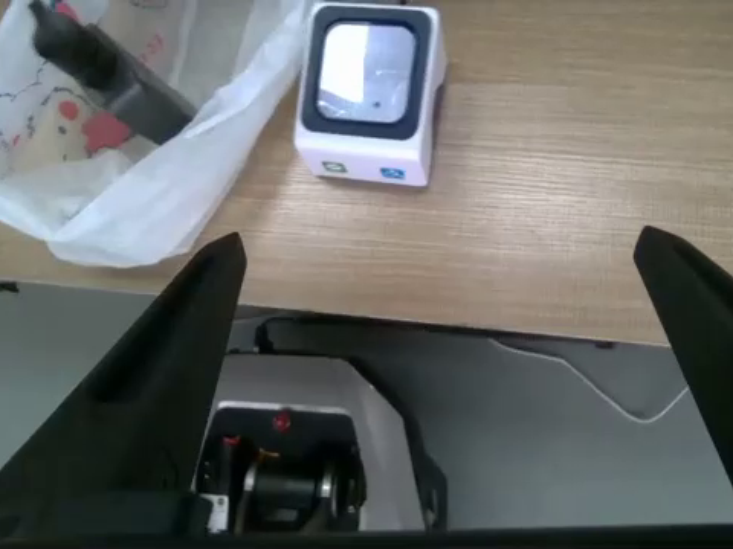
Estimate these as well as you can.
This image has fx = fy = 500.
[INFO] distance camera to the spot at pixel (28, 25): 37.3 centimetres
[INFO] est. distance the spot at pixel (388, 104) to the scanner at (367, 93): 1.7 centimetres
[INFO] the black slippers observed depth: not in this picture
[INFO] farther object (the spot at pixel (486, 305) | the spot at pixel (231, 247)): the spot at pixel (486, 305)
